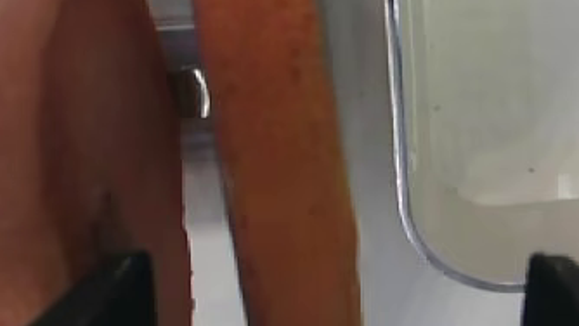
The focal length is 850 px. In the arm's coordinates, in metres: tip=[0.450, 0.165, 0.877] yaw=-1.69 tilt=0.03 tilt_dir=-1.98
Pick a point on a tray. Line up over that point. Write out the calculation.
Tray: pixel (408, 148)
Spot straight below the gripper: (341, 285)
Gap right in the image ≈ 0.020 m
Gap up in the image ≈ -0.019 m (measured parallel to the ground, though from here the point appears above the landing spot)
Image right, in the arm's axes = (cos(yaw), sin(yaw)) = (cos(-1.69), sin(-1.69)) = (-0.119, -0.993)
Image up, in the arm's axes = (-sin(yaw), cos(yaw)) = (0.993, -0.119)
Move = gap right * image right + gap up * image up = 0.020 * (-0.119, -0.993) + (-0.019) * (0.993, -0.119) = (-0.021, -0.018) m
Target = tip + move = (0.450, 0.165) + (-0.021, -0.018) = (0.429, 0.147) m
Distance to move = sqrt((-0.021)^2 + (-0.018)^2) = 0.028 m
Lined up before the move (within 0.02 m)? 0.028 >= 0.02, so no
